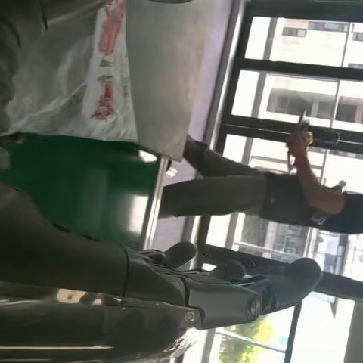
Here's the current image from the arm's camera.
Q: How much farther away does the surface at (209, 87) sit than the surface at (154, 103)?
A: Approximately 1.92 m
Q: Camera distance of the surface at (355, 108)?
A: Approximately 2.29 m
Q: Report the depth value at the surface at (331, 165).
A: Approximately 2.28 m
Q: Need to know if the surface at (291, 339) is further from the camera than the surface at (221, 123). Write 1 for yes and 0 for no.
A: 0
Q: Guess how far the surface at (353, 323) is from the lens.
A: Approximately 1.93 m
